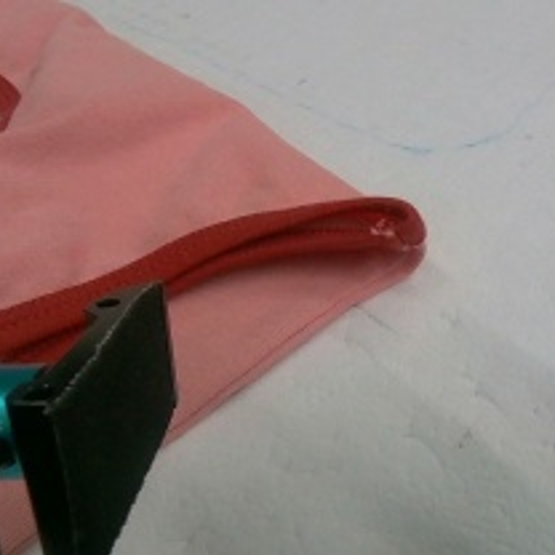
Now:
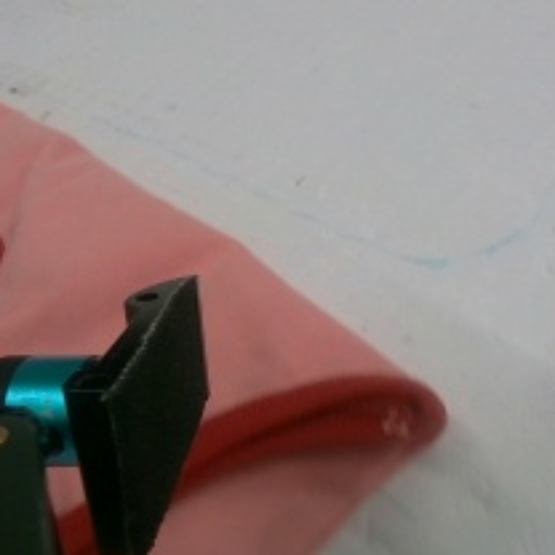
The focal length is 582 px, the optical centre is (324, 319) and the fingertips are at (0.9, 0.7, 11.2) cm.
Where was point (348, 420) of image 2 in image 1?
[337, 239]
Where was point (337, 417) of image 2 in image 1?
[328, 236]
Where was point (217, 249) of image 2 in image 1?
[225, 108]
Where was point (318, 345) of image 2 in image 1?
[315, 187]
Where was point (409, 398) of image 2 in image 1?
[397, 213]
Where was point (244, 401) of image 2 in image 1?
[245, 215]
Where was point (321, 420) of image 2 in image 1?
[313, 236]
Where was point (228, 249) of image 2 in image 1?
[235, 110]
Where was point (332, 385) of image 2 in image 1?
[328, 205]
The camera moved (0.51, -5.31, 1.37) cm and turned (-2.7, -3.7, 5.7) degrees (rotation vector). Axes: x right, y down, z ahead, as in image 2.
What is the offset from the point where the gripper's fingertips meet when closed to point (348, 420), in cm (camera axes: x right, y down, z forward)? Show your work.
Same point in image 1: (337, 239)
Lens distortion: small
Without the rotation = (337, 239) rotated by (2.7, 3.7, -5.7) degrees = (365, 208)
Parallax in y = 208 - 420 = -212 px
Pixels from centre = 208 - 319 = -111 px
Depth = (focal length × move down - pixels from centre × move ahead) / parallax = (582 × (-5.31) - (-111) × 1.37) / (-212) = (-3090.42 - (-152.07)) / (-212) = -2938.35 / (-212) = 13.9 cm
Right of the camera = (x - centre x) × depth / focal length = (348 - 324) × 13.9 / 582 = 0.6 cm
Down from the camera = (y - centre y) × depth / focal length = (420 - 319) × 13.9 / 582 = 2.4 cm
From the fingertips = (right, down, depth) - fingertips = (0.6, 2.4, 13.9) - (0.9, 0.7, 11.2) = (-0.3, 1.7, 2.7) cm
Is that point where the fingertips would close? no
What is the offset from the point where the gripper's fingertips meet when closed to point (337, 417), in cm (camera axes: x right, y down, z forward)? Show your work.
Same point in image 1: (328, 236)
Lens distortion: small
Without the rotation = (328, 236) rotated by (2.7, 3.7, -5.7) degrees = (356, 206)
Parallax in y = 206 - 417 = -211 px
Pixels from centre = 206 - 319 = -113 px
Depth = (focal length × move down - pixels from centre × move ahead) / parallax = (582 × (-5.31) - (-113) × 1.37) / (-211) = (-3090.42 - (-154.81)) / (-211) = -2935.61 / (-211) = 13.9 cm
Right of the camera = (x - centre x) × depth / focal length = (337 - 324) × 13.9 / 582 = 0.3 cm
Down from the camera = (y - centre y) × depth / focal length = (417 - 319) × 13.9 / 582 = 2.3 cm
From the fingertips = (right, down, depth) - fingertips = (0.3, 2.3, 13.9) - (0.9, 0.7, 11.2) = (-0.6, 1.6, 2.7) cm
Is that point where the fingertips would close? no
